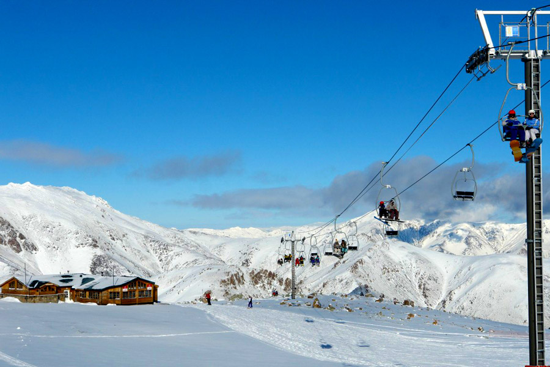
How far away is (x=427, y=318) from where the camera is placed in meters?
58.9

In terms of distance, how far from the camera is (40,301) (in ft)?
216

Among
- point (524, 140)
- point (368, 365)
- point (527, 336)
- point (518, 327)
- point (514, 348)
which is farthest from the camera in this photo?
point (518, 327)

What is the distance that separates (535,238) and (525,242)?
31 centimetres

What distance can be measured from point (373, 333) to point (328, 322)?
7.14 meters

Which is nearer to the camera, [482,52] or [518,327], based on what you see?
[482,52]

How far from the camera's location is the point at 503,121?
16953 mm

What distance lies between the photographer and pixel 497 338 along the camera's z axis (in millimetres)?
44688

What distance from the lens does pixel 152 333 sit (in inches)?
1449

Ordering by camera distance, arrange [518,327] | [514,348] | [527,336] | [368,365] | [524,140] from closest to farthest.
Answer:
[524,140]
[368,365]
[514,348]
[527,336]
[518,327]

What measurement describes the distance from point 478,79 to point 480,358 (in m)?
19.5

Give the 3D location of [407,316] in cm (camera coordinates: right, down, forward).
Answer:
(1449, 1456, 5925)

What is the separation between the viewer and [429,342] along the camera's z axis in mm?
39844

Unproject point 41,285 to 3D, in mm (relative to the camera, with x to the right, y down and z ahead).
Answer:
(-32081, 13964, 74250)

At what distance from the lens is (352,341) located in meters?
38.5

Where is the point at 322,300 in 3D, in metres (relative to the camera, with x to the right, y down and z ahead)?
(6.17, 15.24, 70.44)

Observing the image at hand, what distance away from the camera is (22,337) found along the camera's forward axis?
28359 millimetres

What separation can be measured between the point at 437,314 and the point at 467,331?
59.5 feet

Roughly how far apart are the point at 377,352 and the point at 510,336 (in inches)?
851

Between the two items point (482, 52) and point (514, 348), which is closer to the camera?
point (482, 52)

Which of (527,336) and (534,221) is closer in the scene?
(534,221)

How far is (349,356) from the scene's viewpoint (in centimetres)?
3070

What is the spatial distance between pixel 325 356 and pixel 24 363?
634 inches
